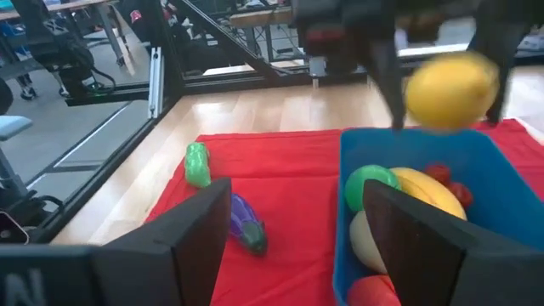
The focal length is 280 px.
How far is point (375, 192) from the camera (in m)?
0.096
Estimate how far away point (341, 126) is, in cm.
41.3
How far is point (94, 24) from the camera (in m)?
3.926
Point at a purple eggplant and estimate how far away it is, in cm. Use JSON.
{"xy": [246, 225], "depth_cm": 24.3}
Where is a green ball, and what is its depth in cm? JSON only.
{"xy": [354, 199], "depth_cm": 23.9}
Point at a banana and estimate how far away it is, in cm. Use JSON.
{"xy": [420, 185], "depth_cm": 24.1}
